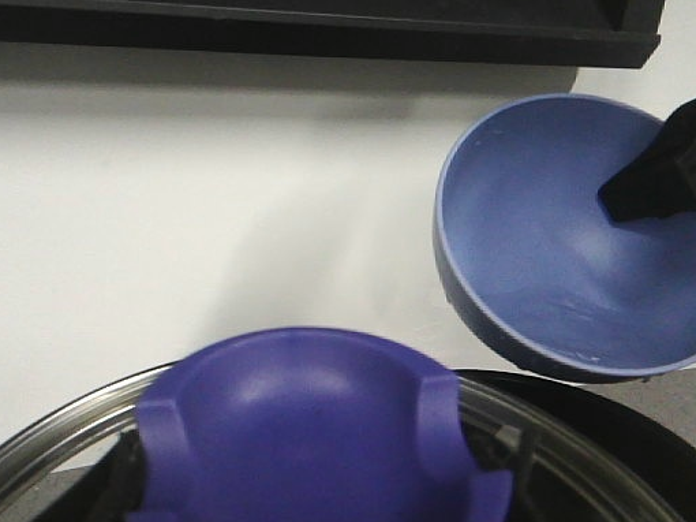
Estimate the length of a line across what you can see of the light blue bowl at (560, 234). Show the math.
True size: about 13.6 cm
Edges: (591, 96), (591, 381)
Size in the image = 381 - 96 = 285 px
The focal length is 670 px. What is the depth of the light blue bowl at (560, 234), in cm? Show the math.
Depth = focal length * true size / size in the image = 670 * 13.6 / 285 = 32.0 cm
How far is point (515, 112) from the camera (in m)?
0.320
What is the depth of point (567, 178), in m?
0.345
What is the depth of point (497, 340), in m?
0.291
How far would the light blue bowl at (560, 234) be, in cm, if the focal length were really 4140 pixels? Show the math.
Depth = focal length * true size / size in the image = 4140 * 13.6 / 285 = 197.6 cm
